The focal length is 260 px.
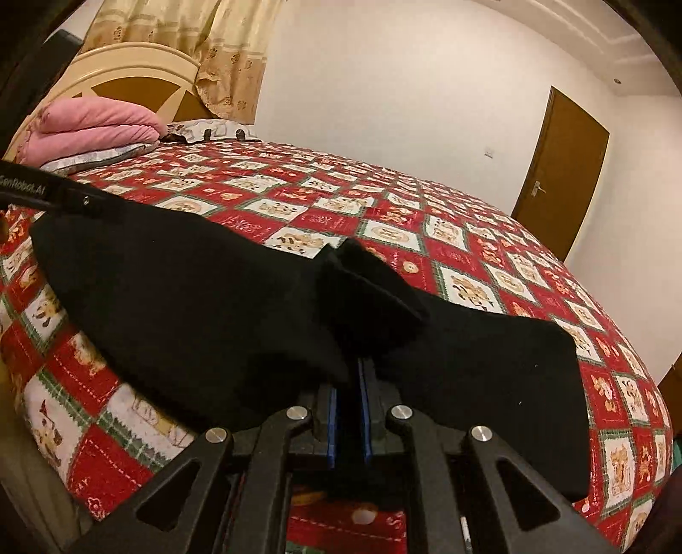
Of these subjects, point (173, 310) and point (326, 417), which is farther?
point (173, 310)

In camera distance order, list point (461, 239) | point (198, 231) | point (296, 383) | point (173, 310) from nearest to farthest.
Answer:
point (296, 383)
point (173, 310)
point (198, 231)
point (461, 239)

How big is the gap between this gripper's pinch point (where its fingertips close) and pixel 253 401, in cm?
4.9

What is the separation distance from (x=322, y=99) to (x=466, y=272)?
2354 mm

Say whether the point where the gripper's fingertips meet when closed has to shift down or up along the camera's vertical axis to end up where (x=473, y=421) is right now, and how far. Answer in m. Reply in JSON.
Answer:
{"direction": "down", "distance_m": 0.026}

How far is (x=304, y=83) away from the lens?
180.2 cm

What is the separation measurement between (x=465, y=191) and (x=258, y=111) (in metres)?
2.115

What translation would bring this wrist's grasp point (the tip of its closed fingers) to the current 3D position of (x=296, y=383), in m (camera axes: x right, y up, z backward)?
(-0.021, -0.001, 0.025)

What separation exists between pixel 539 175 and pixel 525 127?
19.17 inches

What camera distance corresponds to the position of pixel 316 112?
194.5 centimetres

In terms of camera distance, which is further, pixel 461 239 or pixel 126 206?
pixel 461 239

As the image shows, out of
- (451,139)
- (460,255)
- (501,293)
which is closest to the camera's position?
(501,293)

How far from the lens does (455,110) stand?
1.748 meters

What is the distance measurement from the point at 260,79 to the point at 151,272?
213.6 cm

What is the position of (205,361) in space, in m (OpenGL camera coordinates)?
(-0.069, -0.034, -0.115)

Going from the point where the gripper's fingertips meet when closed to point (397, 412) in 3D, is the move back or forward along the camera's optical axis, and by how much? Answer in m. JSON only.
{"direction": "back", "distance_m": 0.056}

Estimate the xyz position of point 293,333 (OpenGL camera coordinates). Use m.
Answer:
(-0.023, -0.019, -0.118)

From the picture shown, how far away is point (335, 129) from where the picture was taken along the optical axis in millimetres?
2017

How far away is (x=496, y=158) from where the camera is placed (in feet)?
6.185

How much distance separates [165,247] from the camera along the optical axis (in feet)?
0.540

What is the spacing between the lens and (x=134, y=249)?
15.6cm

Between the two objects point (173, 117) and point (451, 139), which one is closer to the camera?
point (173, 117)

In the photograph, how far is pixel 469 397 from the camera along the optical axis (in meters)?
0.114

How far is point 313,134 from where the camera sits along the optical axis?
6.764 ft

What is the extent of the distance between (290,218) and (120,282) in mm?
235

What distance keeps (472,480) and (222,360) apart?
11.8 centimetres

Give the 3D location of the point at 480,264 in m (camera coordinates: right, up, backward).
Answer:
(0.203, 0.042, -0.351)
